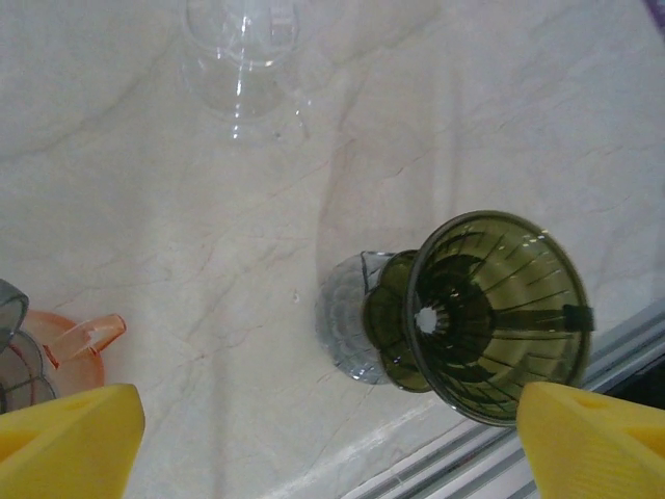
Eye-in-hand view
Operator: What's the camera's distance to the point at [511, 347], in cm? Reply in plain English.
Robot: The point at [511, 347] has a depth from the camera of 23.0 cm.
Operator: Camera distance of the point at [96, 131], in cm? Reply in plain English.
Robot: Measured from the camera, the point at [96, 131] is 33.4 cm away.
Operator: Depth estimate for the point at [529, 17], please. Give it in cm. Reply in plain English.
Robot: From where the picture was taken, the point at [529, 17] is about 48.3 cm away.
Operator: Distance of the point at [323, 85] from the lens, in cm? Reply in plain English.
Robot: Relative to the camera, the point at [323, 85] sits at a depth of 39.5 cm.
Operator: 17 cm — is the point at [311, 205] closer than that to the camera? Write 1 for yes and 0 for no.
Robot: 0
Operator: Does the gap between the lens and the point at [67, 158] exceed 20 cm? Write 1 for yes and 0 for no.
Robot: 1
